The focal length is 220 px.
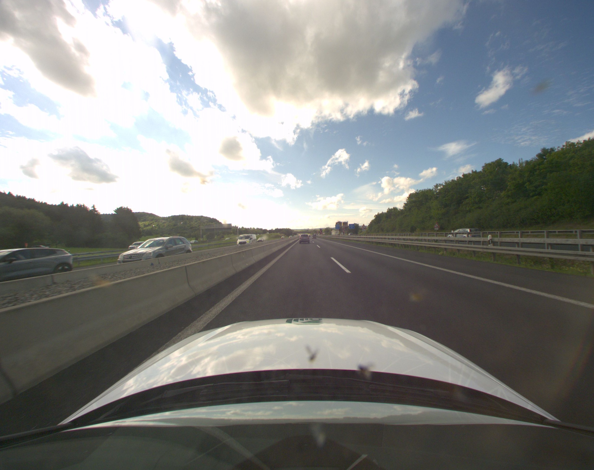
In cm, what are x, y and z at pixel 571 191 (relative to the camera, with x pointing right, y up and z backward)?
(3080, 478, -2531)

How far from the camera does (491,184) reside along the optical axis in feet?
135

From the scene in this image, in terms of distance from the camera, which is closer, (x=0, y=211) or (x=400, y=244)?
(x=400, y=244)

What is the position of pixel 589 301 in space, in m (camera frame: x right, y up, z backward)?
(6.03, -1.40, -4.64)

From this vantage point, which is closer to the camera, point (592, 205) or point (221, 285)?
point (221, 285)

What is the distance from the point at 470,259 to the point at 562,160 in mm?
36508

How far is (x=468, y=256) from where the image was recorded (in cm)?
1267

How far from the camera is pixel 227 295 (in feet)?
19.0

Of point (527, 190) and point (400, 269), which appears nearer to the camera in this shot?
point (400, 269)

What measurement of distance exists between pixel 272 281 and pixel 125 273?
4.02m

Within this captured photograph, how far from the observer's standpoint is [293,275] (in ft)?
27.6

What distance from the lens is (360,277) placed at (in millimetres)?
7766

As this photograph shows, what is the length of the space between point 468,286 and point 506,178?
46809 mm

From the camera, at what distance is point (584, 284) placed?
604 cm

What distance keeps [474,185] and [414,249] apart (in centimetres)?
3916

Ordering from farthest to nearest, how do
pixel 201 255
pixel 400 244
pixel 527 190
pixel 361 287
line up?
1. pixel 527 190
2. pixel 400 244
3. pixel 201 255
4. pixel 361 287

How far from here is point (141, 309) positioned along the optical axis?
3953 mm

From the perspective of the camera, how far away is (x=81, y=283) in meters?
4.73

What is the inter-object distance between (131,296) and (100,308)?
1.91ft

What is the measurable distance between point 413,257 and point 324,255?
597cm

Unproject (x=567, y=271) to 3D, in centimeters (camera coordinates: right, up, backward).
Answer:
(948, -131, -791)

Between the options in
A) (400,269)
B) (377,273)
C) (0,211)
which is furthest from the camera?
(0,211)

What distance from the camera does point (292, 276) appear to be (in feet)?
26.8
